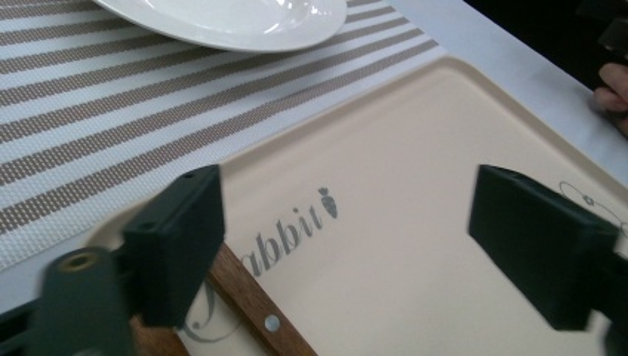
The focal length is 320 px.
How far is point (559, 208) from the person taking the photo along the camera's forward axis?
0.236ft

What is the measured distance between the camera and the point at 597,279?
67 millimetres

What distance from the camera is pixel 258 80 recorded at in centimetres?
23.4

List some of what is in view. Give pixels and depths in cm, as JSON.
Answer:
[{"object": "wooden handle", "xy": [252, 304], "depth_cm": 13.3}]

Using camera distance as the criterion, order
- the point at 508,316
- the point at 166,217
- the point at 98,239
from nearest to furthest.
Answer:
the point at 166,217 → the point at 98,239 → the point at 508,316

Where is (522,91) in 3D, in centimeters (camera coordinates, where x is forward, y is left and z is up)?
(38.0, -24.8, 10.3)

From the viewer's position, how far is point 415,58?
338 mm

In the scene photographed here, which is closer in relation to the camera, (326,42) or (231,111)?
(231,111)

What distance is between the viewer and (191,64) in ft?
0.725

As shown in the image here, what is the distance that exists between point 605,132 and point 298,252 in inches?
16.64

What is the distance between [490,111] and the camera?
0.314 m

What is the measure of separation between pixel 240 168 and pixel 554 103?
0.403m

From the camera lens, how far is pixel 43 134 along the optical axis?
15.8cm

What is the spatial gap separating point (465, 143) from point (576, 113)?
22.7cm

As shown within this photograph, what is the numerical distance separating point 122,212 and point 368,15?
1.100 feet

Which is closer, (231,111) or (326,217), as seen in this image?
(326,217)

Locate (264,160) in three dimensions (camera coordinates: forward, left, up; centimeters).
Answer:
(18.7, 2.9, 1.0)

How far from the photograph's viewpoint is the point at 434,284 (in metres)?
0.181
